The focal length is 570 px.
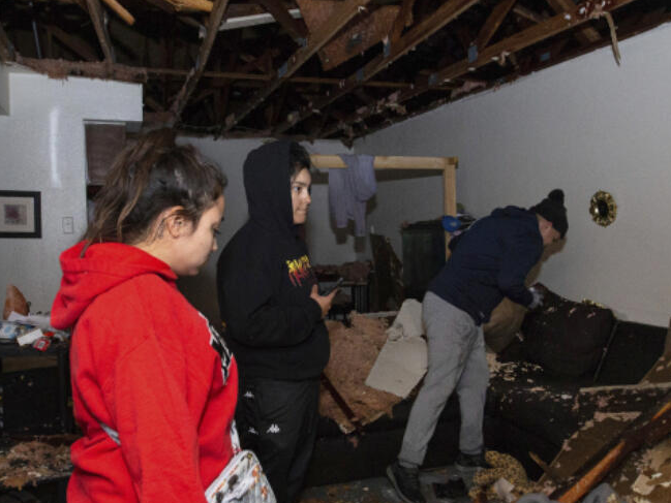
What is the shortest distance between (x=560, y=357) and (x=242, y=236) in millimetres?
2513

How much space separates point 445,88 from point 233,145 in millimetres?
3493

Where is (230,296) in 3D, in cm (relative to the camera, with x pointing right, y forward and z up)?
(-39, 214, -17)

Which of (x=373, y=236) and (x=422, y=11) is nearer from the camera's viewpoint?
(x=422, y=11)

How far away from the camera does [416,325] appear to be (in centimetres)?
399

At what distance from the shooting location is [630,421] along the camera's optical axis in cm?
277

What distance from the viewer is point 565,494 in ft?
7.98

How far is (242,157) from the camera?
8.22 metres

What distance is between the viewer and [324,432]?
322 centimetres

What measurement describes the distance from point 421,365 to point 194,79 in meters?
3.09

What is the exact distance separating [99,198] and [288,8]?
9.75ft

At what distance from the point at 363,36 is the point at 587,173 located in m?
1.89

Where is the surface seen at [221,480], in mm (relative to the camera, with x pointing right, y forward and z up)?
(-228, 1148, -464)

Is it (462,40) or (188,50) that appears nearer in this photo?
(462,40)

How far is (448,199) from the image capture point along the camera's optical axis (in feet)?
17.5

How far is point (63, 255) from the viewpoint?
4.05ft

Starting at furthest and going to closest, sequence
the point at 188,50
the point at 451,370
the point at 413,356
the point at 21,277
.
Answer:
the point at 188,50 > the point at 21,277 > the point at 413,356 > the point at 451,370

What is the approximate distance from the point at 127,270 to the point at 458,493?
8.53 feet

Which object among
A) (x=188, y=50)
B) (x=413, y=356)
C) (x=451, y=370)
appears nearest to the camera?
(x=451, y=370)

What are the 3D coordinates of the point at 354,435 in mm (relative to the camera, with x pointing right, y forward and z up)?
(108, 3265, -1062)

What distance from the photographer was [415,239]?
575 centimetres

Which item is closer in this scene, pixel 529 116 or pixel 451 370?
pixel 451 370

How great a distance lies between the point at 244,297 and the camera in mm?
2113
